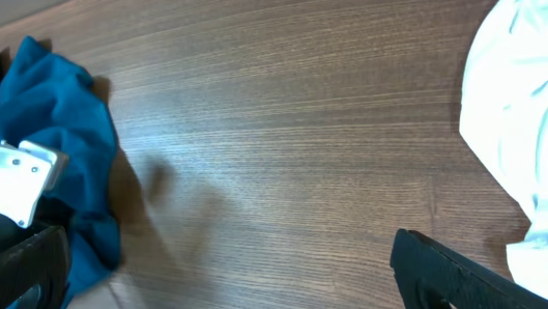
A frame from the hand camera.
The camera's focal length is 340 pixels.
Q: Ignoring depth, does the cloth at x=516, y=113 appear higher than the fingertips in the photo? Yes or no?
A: Yes
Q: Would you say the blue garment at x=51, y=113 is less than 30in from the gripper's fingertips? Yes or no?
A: Yes
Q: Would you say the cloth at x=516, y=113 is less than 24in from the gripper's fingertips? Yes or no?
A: Yes
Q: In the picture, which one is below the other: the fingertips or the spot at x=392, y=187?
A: The fingertips
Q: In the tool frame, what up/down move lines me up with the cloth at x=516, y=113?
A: Down by 1.0in
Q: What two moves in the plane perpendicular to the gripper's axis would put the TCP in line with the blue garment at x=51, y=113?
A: Left by 10.0in and down by 4.2in
